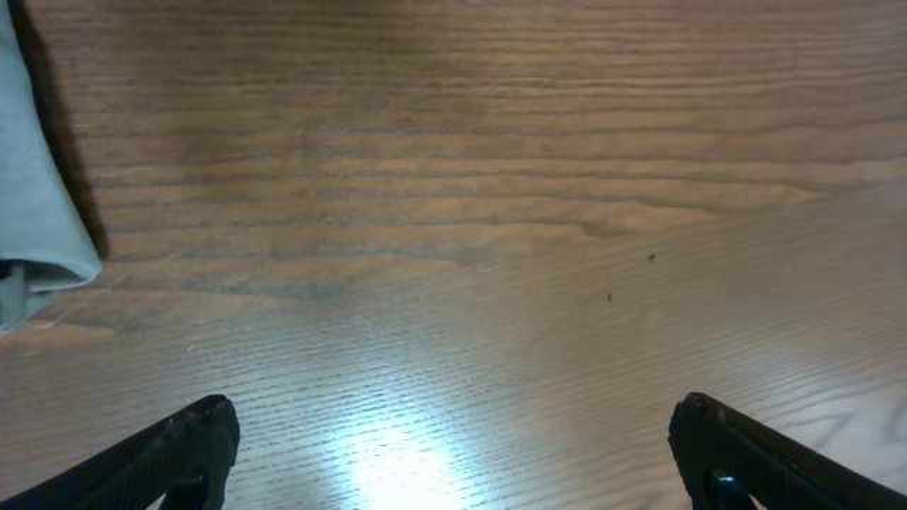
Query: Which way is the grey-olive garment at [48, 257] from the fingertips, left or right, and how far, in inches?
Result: 6.1 inches to the left.
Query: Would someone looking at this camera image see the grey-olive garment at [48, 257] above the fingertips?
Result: Yes.
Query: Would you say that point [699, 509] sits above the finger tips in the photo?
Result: No.
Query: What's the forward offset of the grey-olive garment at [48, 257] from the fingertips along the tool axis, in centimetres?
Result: 8.5 centimetres.
